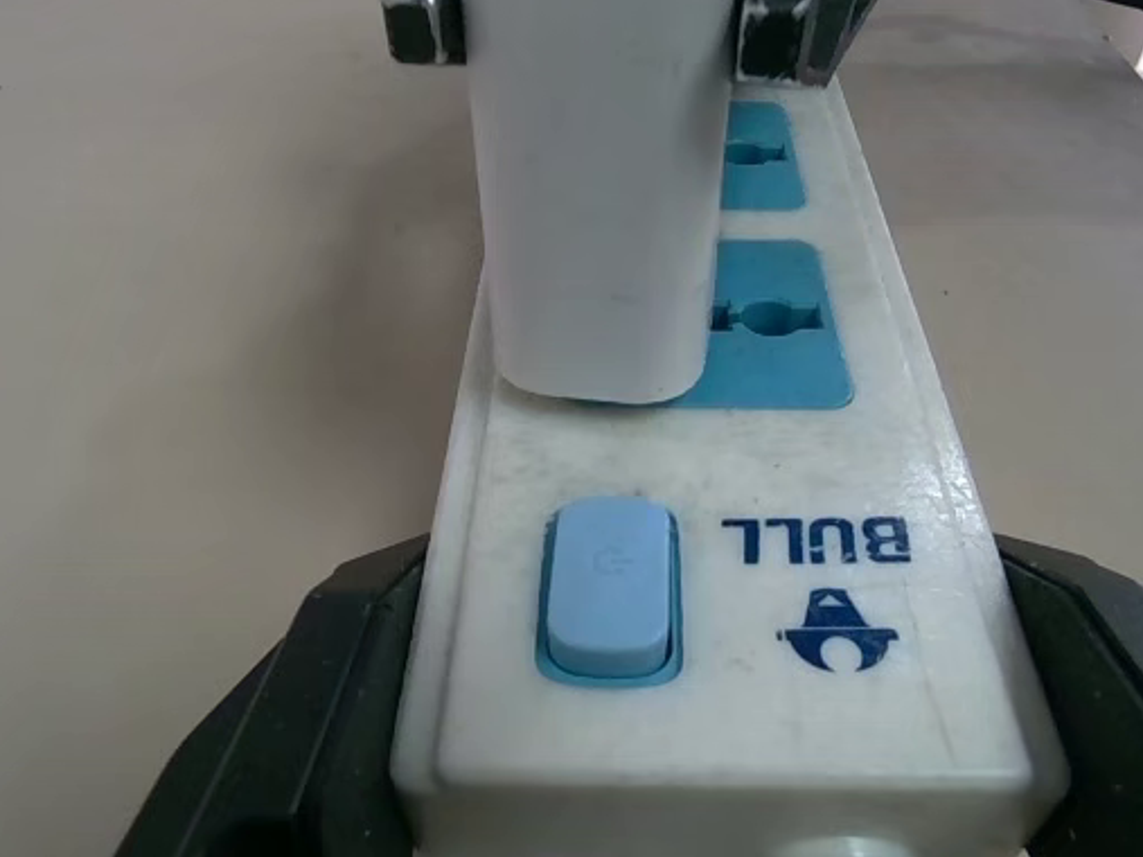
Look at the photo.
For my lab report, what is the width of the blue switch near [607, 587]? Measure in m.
0.013 m

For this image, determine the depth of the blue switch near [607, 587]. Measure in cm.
8.4 cm

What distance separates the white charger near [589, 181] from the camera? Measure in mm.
82 mm

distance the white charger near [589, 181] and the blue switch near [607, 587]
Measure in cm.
3.8 cm

